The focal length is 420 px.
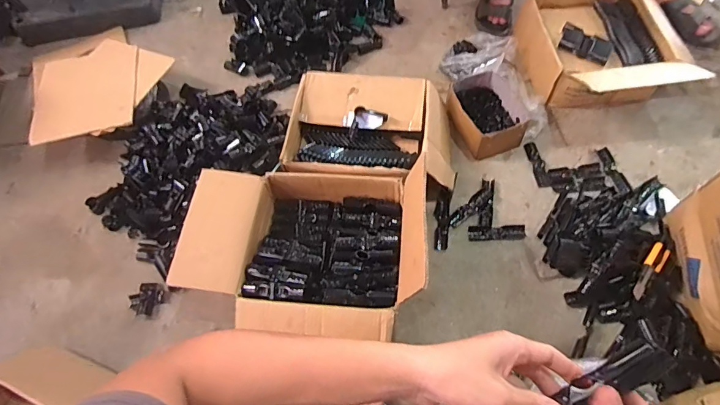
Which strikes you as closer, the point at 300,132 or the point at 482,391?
the point at 482,391

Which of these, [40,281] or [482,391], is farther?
[40,281]

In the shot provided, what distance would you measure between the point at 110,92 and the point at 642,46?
1453 mm

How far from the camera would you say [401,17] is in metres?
1.333

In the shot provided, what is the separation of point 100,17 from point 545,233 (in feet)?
4.779

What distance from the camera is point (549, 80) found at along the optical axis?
110.9 centimetres

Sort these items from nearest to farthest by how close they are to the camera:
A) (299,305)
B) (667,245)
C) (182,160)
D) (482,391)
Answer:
(482,391)
(299,305)
(667,245)
(182,160)

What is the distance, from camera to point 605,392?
1.091 ft

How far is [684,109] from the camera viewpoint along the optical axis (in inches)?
43.66

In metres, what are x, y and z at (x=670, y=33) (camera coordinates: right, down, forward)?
(0.807, -0.439, 1.100)

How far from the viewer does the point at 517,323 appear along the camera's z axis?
0.886 metres

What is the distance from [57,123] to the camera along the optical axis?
1073 mm

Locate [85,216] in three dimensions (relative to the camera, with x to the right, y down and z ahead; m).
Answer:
(-0.689, 0.036, 1.060)

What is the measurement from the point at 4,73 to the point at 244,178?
955 millimetres

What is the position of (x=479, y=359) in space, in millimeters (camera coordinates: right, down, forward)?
(103, 136, 365)

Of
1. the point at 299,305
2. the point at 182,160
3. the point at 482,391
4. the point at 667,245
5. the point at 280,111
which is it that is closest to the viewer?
the point at 482,391

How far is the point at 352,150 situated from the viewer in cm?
103.5

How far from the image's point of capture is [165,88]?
3.982ft

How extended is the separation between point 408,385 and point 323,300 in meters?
0.447

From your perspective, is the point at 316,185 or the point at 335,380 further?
the point at 316,185

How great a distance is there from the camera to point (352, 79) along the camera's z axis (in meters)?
1.057

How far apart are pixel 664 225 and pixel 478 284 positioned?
0.434 meters

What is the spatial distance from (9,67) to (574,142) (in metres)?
1.660
